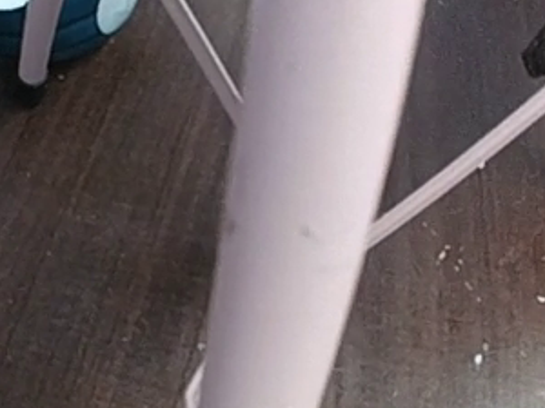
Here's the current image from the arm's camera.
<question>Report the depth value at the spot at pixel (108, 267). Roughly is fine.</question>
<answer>Maybe 247 millimetres.</answer>
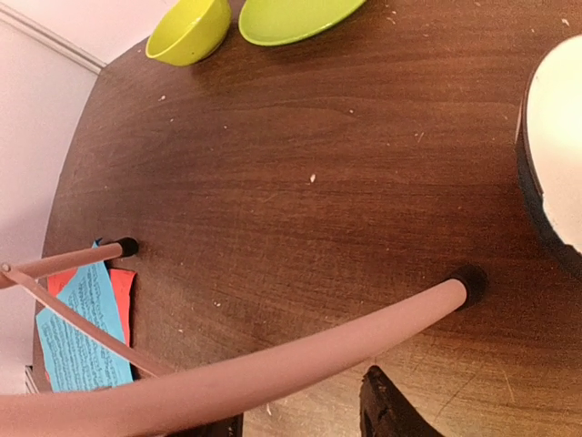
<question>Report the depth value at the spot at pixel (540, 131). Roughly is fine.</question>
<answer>Maybe 86 millimetres.</answer>
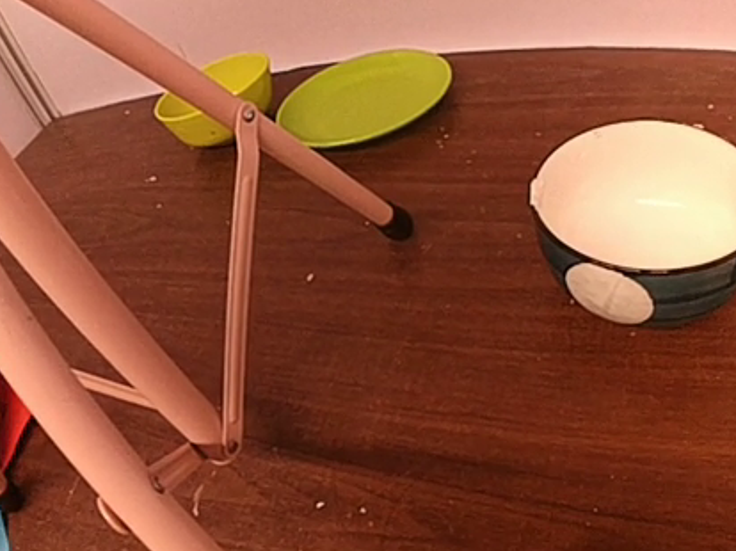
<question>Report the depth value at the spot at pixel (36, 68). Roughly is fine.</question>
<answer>Maybe 771 millimetres.</answer>
